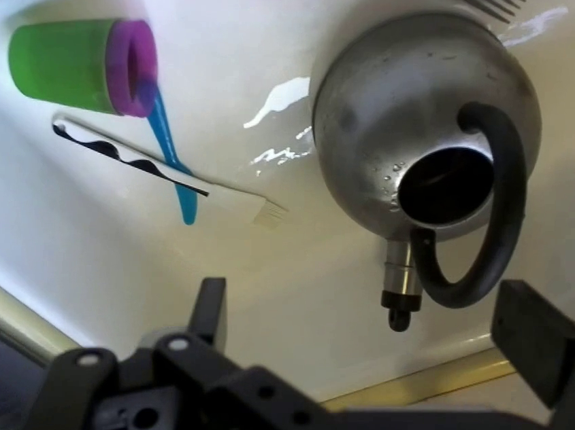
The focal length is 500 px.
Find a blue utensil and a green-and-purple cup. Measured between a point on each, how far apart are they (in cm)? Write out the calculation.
Blue utensil: pixel (167, 142), depth ≈ 49.5 cm
Green-and-purple cup: pixel (64, 65), depth ≈ 38.6 cm
Gap in the image plane ≈ 6.9 cm
Depth gap = 49.5 - 38.6 = 10.9 cm
Total distance = √(gap in the image plane² + depth gap²) = √(6.9² + 10.9²) = 12.9 cm
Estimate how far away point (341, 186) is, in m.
0.43
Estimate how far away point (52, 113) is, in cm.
47.0
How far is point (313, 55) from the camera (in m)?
0.44
